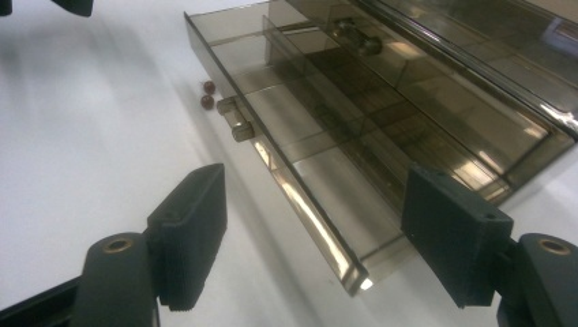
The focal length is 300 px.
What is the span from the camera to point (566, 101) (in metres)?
0.120

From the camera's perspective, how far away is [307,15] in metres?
0.219

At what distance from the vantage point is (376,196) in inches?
8.24

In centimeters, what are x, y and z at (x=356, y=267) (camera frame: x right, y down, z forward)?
(2.6, 4.0, 11.2)

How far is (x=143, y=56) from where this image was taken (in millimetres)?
285

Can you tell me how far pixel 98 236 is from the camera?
0.549 feet

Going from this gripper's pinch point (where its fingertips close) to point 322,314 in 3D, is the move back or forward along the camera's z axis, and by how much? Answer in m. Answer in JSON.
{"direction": "forward", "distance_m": 0.043}

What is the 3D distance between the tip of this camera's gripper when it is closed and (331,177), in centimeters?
10.6

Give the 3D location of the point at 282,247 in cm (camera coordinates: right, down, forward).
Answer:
(-0.3, 5.0, 17.7)

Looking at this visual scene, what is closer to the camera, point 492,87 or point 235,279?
point 492,87

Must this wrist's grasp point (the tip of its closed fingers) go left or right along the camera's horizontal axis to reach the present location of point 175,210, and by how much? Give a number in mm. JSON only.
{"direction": "left", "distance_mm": 35}

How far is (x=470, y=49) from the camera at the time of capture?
14.1 cm

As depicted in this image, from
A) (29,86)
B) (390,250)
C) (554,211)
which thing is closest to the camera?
(390,250)

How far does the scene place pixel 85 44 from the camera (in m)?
0.286

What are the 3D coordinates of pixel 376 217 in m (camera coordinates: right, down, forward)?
(0.059, 0.036, 0.198)

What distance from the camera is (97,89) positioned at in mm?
247

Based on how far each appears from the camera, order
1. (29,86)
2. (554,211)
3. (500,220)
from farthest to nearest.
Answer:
1. (29,86)
2. (554,211)
3. (500,220)

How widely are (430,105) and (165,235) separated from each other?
143mm

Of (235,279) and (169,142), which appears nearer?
(235,279)

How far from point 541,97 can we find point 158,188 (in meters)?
0.206

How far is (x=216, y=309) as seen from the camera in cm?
15.1

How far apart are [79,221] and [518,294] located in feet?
0.666

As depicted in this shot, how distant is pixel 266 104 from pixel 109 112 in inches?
4.91

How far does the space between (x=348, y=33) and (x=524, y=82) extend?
0.310 ft

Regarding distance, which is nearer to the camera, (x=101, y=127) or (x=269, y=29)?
(x=101, y=127)

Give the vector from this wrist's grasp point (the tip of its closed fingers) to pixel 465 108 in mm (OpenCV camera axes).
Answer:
(74, -32, 26)

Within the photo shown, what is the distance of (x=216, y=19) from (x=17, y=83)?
0.558 feet
